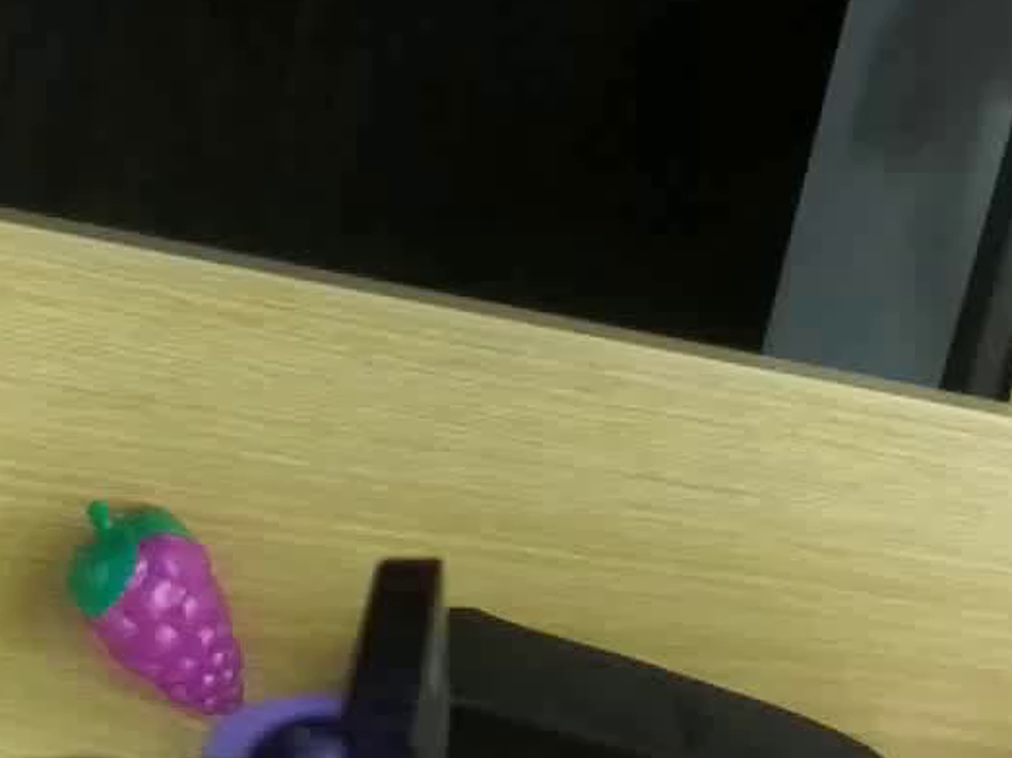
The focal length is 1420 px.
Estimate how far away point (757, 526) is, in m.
0.472
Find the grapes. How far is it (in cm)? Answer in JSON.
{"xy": [171, 619], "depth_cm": 43.6}
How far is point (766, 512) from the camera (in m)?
0.471
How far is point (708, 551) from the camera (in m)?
0.475
